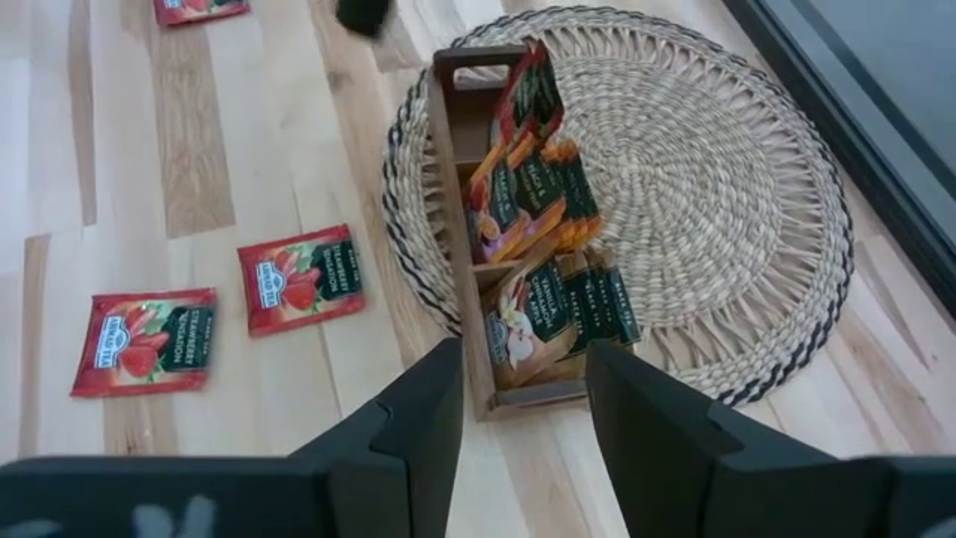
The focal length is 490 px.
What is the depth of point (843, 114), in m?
0.411
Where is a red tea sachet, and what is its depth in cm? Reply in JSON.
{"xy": [144, 357], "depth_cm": 29.6}
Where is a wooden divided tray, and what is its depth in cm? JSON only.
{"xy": [463, 102], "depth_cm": 36.8}
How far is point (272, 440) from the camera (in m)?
0.287
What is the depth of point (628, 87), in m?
0.420
